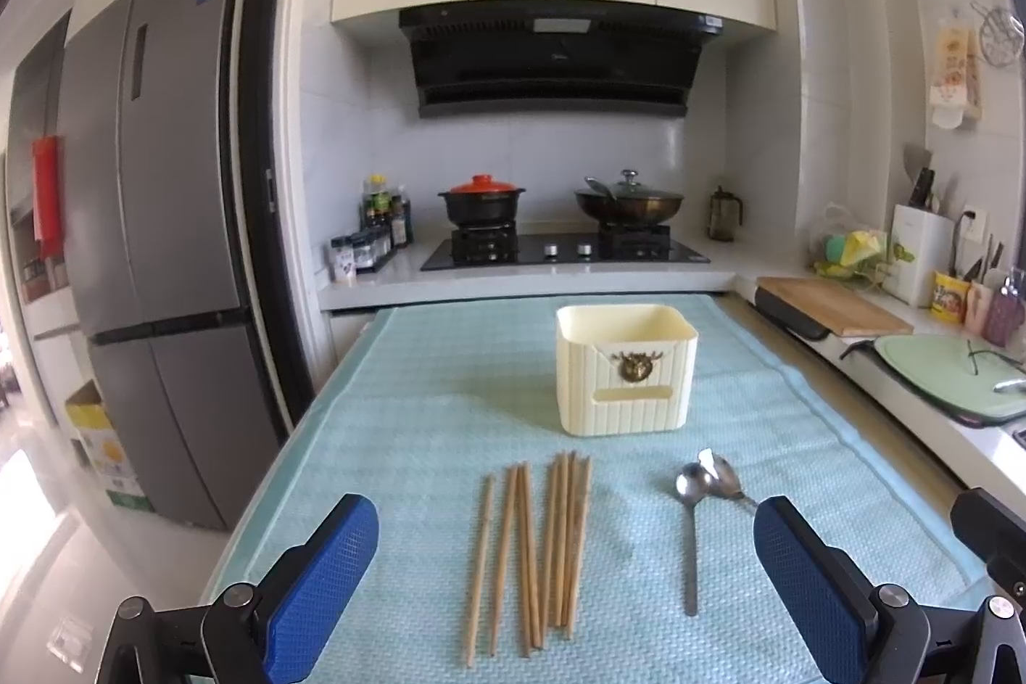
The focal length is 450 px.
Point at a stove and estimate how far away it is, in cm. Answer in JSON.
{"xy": [468, 246], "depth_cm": 117.5}
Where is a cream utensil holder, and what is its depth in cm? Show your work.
Position in the image: (626, 360)
Endpoints: (556, 370), (693, 368)
Span in the image = √((693 − 556)² + (370 − 368)²) = 137 px
Real span ≈ 16.1 cm
Distance = focal length × real span / span in the image = 450 × 16.1 / 137 = 52.9 cm
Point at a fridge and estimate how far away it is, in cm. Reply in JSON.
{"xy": [187, 380], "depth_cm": 92.7}
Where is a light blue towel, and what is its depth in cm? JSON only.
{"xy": [441, 397], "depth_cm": 63.2}
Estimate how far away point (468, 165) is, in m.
1.37
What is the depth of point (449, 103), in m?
1.19
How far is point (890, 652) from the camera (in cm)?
4.8
